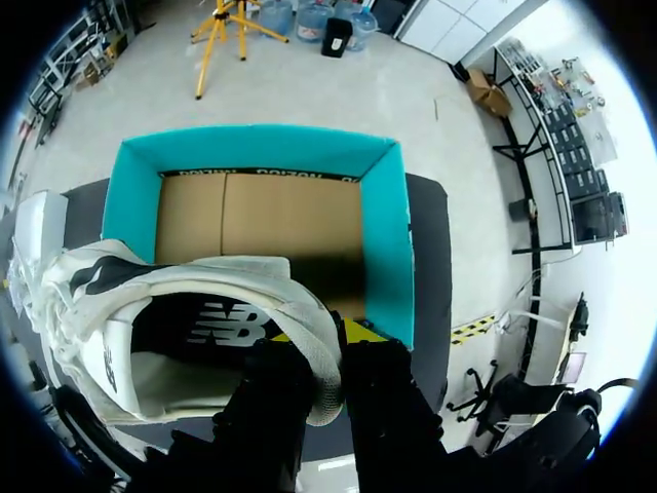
### Tell me if pixel x=365, y=176 is farther away than pixel x=482, y=166. (yes/no)
no

### Order pixel x=201, y=128 and pixel x=306, y=82 by distance to the camera: which is closest? Reply in plain English.
That's pixel x=201, y=128.

### farther from camera: pixel x=431, y=247 or pixel x=281, y=93? Reply in plain English.
Pixel x=281, y=93 is further.

### Please report the distance between the lens and pixel x=435, y=125. Reply in plain English.
Pixel x=435, y=125 sits about 1.51 m away.

